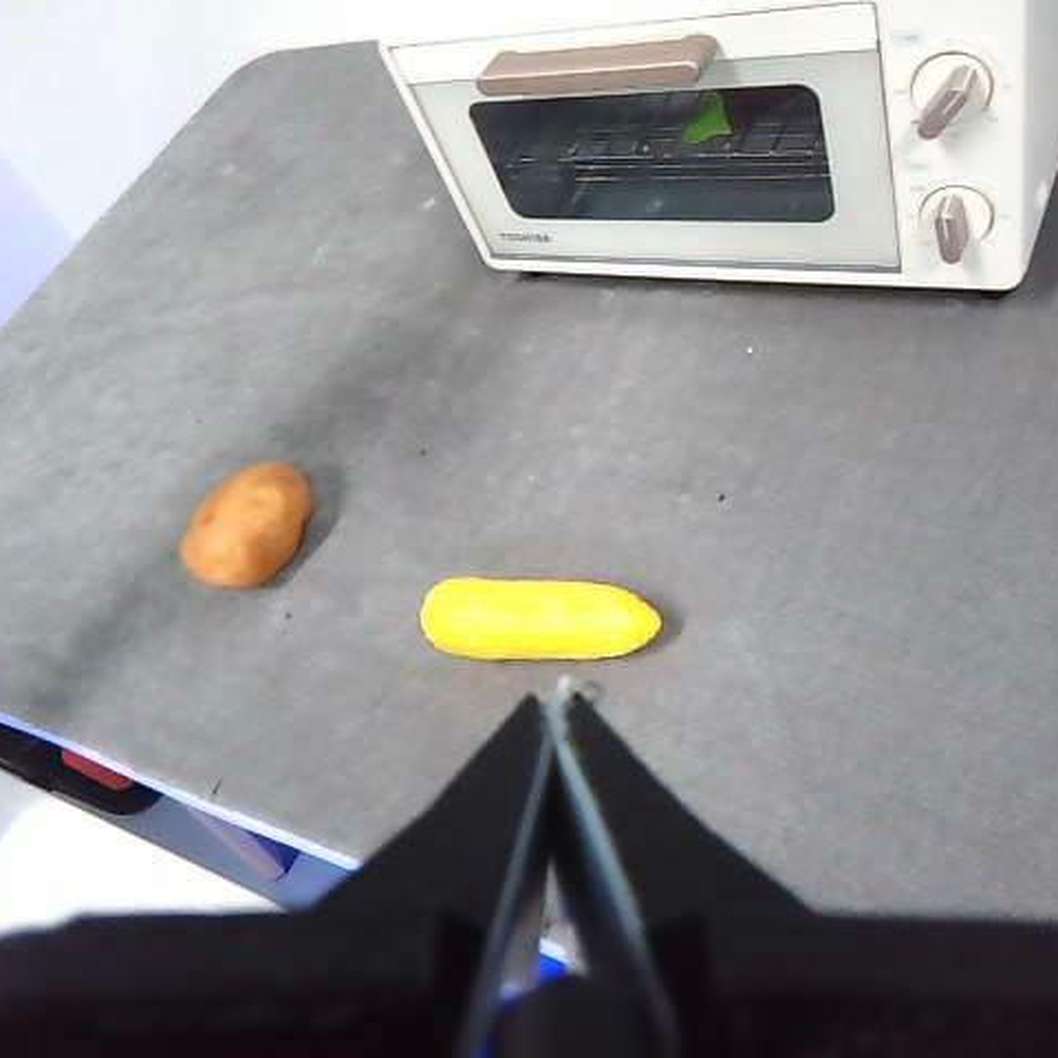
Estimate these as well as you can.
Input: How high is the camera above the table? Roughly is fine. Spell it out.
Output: forty-five centimetres
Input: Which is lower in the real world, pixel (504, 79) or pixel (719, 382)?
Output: pixel (719, 382)
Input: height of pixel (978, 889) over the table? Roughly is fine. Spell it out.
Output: zero centimetres
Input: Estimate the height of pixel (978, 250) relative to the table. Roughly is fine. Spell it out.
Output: five centimetres
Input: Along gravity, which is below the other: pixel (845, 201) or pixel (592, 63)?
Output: pixel (845, 201)
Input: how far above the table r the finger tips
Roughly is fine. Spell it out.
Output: thirty-three centimetres
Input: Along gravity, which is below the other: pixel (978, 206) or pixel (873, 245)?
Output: pixel (873, 245)
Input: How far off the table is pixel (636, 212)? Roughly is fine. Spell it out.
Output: seven centimetres
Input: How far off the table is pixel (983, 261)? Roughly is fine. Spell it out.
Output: five centimetres
